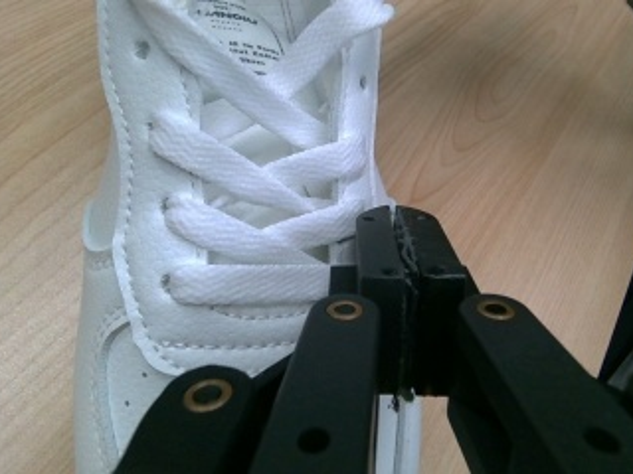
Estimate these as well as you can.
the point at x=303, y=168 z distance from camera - 0.09m
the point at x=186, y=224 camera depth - 0.08m
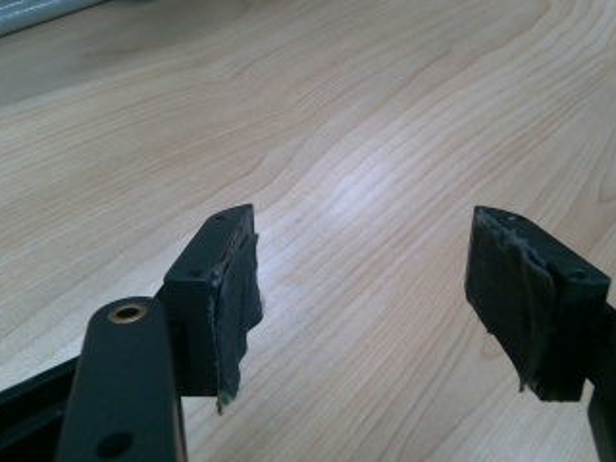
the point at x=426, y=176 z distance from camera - 0.21m
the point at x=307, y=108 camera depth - 0.22m
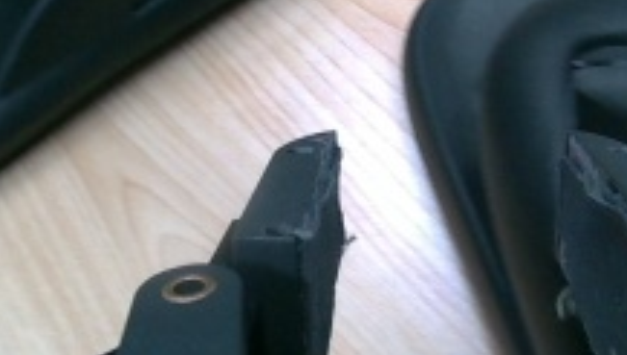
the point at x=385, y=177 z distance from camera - 0.20m
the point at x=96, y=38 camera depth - 0.24m
